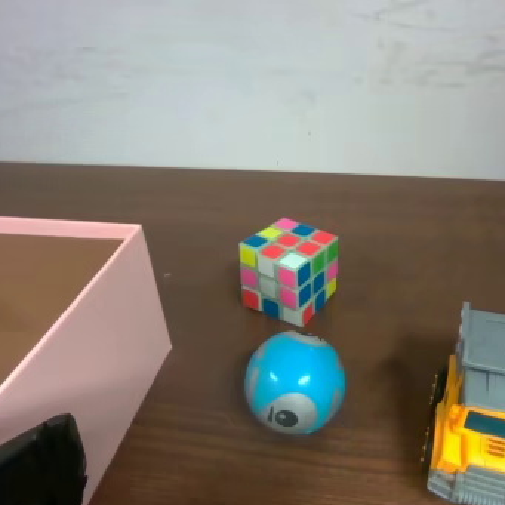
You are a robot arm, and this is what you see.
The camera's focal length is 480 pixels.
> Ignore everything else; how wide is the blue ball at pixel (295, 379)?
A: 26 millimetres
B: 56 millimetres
B
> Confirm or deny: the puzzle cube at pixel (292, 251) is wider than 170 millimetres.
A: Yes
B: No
B
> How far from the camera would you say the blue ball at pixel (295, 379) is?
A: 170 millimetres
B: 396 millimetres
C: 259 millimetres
C
